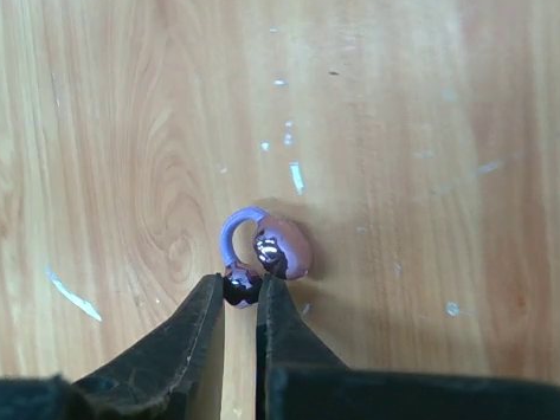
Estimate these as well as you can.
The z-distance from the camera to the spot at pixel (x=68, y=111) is 0.184 m.
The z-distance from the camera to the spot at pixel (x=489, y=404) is 0.032 m.
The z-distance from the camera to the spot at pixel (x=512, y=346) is 0.124 m.
